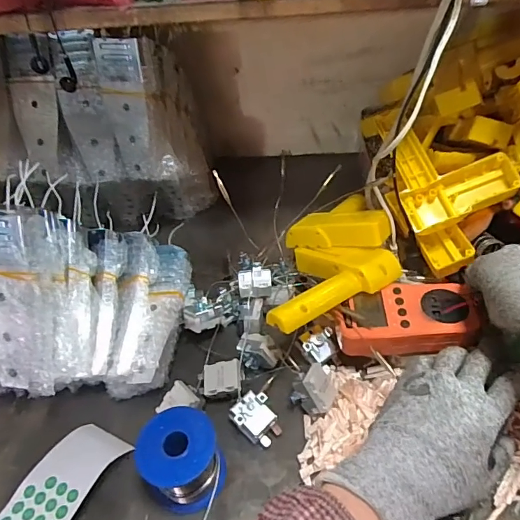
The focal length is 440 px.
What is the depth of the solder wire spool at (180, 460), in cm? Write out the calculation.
Edge pixels: (180, 406), (180, 513)
Real size ≈ 9.0 cm
Size in the image = 513 - 406 = 107 px
Distance from the camera = focal length * real size / size in the image = 440 * 9.0 / 107 = 37.0 cm
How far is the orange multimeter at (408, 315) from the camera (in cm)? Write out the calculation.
Edge pixels: (334, 323), (482, 313)
Real size ≈ 14.3 cm
Size in the image = sqrt((482 - 334)^2 + (323 - 313)^2) = 148 px
Distance from the camera = focal length * real size / size in the image = 440 * 14.3 / 148 = 42.5 cm
